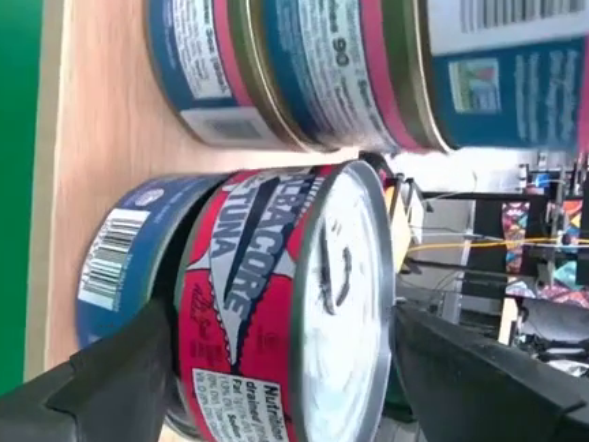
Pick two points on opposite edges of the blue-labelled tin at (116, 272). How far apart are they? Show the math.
Physical span ≈ 5.4 cm
Opposite edges: (77, 337), (176, 176)
Apparent span = √((176 - 77)² + (337 - 176)²) = 189 px
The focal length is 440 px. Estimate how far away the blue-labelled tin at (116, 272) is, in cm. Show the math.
Distance = focal length · physical span / apparent span = 440 · 5.4 / 189 = 12.6 cm
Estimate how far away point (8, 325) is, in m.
0.26
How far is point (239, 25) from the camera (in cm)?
11.1
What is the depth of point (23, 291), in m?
0.26
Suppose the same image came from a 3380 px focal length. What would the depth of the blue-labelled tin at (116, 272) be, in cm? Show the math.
Distance = focal length · physical span / apparent span = 3380 · 5.4 / 189 = 96.6 cm
